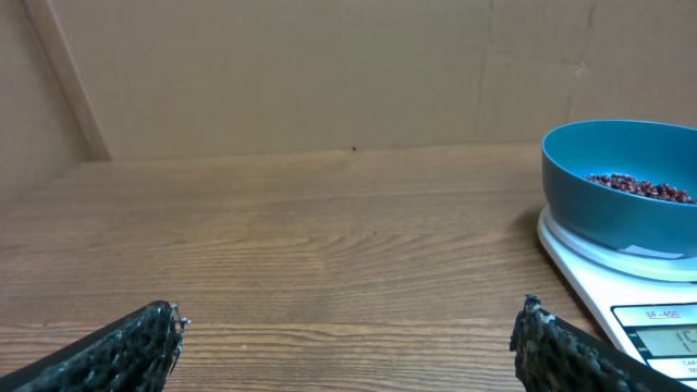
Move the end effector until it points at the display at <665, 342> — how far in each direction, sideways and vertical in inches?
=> Right: 8.6 inches, down: 4.9 inches
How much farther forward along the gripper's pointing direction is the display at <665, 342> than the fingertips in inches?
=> 4.0 inches
